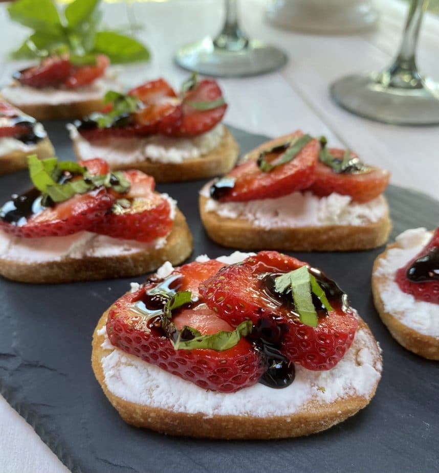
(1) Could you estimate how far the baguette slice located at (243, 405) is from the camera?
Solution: It's about 190 mm away.
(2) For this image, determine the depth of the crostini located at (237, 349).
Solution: Maybe 185 mm.
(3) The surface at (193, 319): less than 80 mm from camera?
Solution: No.
